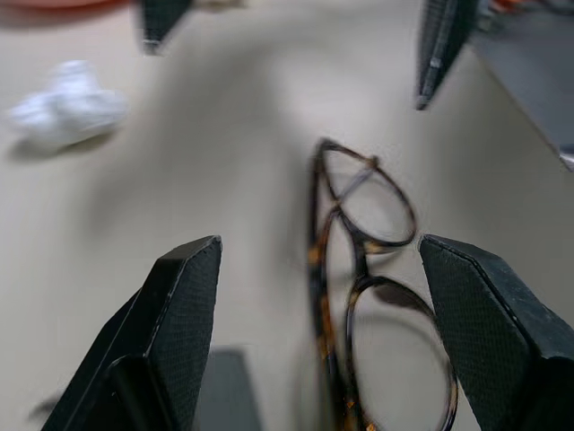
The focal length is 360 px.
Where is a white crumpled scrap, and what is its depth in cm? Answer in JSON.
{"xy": [65, 114], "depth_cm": 18.5}
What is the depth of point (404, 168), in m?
0.169
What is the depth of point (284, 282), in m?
0.141
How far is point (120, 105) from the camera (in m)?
0.197
